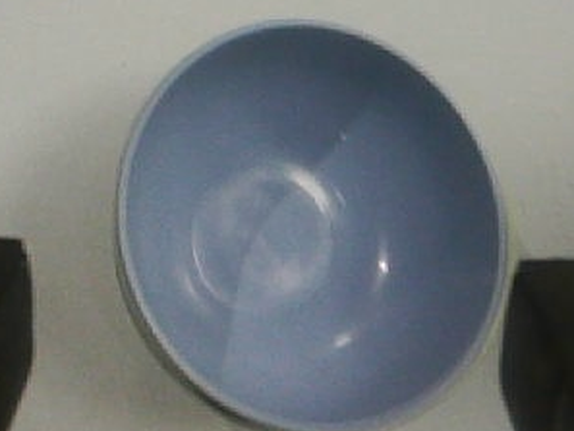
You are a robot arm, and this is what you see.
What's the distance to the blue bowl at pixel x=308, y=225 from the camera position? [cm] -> 37.6cm
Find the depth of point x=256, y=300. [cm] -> 36.7cm
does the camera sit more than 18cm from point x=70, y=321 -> yep
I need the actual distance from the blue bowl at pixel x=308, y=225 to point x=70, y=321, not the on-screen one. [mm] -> 96mm
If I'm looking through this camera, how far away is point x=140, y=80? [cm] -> 38.3cm
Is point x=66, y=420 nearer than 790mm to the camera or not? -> yep
